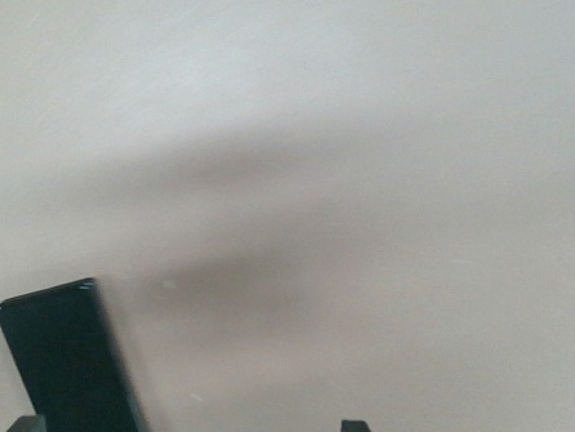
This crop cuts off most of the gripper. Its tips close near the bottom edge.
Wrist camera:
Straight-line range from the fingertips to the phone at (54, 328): 21.8 cm.
